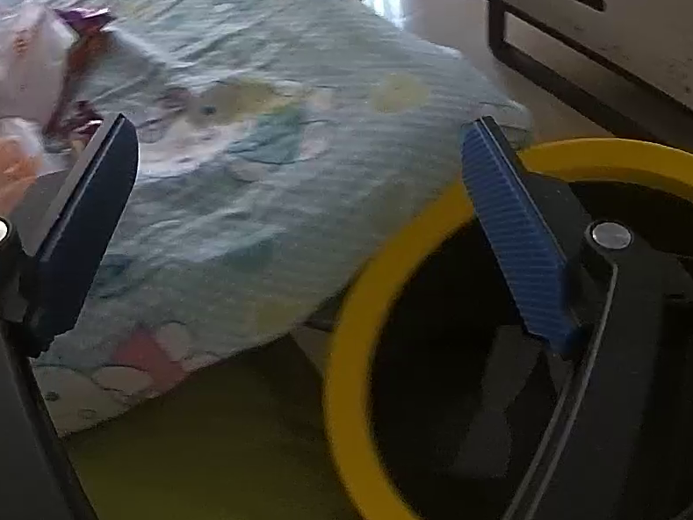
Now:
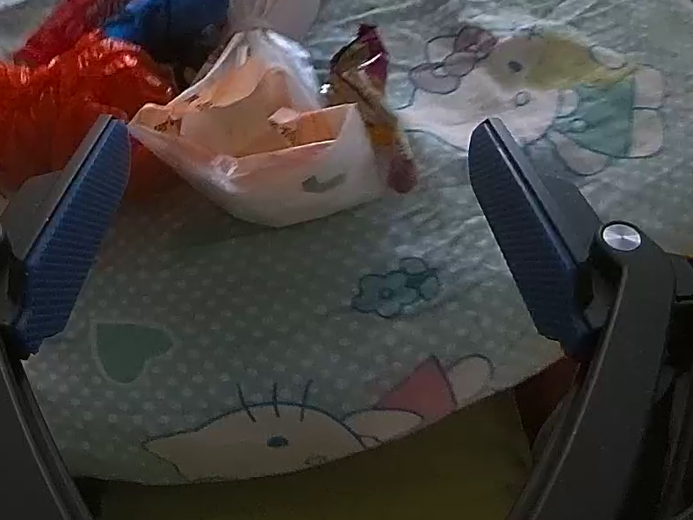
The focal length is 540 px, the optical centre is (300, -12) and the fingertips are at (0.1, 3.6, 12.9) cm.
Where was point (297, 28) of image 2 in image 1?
[39, 113]
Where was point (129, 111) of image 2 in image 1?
out of view
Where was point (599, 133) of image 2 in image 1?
[270, 148]
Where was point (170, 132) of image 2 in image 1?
out of view
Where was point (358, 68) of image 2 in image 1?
[75, 132]
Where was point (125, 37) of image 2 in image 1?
out of view
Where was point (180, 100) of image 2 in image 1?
out of view
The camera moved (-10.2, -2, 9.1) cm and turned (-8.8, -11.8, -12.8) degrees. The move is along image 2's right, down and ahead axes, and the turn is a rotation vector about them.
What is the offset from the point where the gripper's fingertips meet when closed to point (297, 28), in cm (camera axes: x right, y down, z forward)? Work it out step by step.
In image 1: (39, 113)
Lens distortion: too large to triangulate
Depth by eye ~ 23.7 cm
Right of the camera = (x - centre x) * depth / focal length = (297 - 300) * 23.7 / 540 = -0.1 cm
Down from the camera = (y - centre y) * depth / focal length = (28 - (-12)) * 23.7 / 540 = 1.8 cm
Offset = (right, down, depth) - fingertips = (-0.1, 1.8, 23.7) - (0.1, 3.6, 12.9) = (-0.2, -1.8, 10.8) cm
If I closed now, would that point be between the fingertips? no
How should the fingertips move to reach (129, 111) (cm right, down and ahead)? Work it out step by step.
In image 1: out of view, so can't triangulate
Depth by eye ~ 18.9 cm
Right of the camera ~ -6.3 cm
Down from the camera ~ 4.6 cm
Offset = (right, down, depth) - fingertips = (-6.3, 4.6, 18.9) - (0.1, 3.6, 12.9) = (-6.4, 1.0, 6.0) cm
If I closed now, would that point be between the fingertips? no
